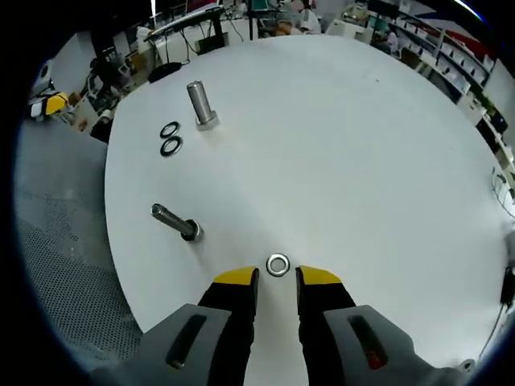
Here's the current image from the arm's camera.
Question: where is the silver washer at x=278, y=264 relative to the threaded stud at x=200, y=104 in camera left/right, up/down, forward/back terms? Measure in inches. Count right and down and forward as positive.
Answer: [+3.5, +6.4, -1.8]

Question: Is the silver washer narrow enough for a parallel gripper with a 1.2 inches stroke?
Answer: yes

